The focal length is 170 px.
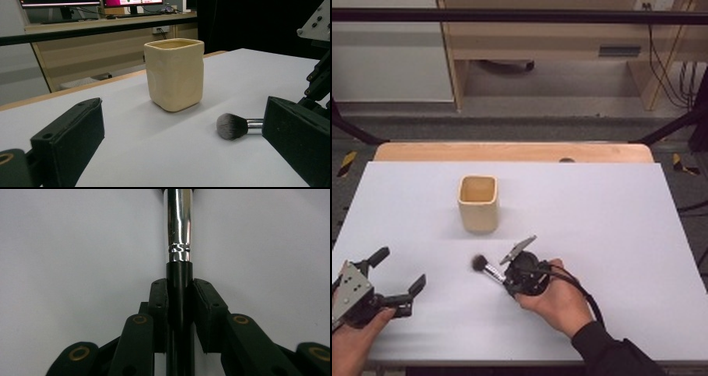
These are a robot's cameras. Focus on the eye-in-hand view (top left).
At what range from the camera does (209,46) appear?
4.961 feet

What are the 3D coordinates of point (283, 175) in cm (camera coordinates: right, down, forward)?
(12.2, 8.5, 17.3)

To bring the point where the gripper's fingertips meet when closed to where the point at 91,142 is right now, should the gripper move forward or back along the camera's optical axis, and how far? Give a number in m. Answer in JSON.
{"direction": "back", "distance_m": 0.034}

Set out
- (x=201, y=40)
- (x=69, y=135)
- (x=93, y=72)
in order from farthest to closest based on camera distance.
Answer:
(x=201, y=40), (x=93, y=72), (x=69, y=135)

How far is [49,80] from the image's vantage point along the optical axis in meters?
1.25

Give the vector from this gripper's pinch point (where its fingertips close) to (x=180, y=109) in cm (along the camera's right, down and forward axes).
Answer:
(1.7, 2.0, 17.8)

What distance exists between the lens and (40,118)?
0.30 metres

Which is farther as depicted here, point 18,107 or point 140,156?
point 18,107

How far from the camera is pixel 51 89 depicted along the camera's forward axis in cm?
126.8

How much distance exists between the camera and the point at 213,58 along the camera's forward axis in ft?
1.94

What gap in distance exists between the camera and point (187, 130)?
248mm

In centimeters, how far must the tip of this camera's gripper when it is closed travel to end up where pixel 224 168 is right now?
11.8

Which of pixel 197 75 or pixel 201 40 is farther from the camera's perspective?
pixel 201 40

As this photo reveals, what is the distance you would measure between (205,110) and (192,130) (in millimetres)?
59

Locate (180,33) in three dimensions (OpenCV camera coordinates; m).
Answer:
(0.150, -0.610, 1.703)

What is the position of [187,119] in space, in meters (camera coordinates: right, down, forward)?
(0.037, 0.042, 0.273)

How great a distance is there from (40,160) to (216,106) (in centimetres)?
28.1

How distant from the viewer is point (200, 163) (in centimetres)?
19.3

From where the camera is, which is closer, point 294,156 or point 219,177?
point 294,156

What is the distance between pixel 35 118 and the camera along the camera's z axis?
30.8 cm

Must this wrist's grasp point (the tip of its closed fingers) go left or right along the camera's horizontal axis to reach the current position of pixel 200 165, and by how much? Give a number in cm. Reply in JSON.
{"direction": "right", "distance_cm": 3.0}

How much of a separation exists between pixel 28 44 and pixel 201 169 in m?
1.37

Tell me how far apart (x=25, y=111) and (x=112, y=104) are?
174mm

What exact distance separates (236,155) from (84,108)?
0.18 m

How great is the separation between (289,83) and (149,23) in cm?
102.6

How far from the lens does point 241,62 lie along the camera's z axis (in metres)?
0.53

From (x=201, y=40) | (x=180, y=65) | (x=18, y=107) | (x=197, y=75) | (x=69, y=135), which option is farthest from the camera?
(x=201, y=40)
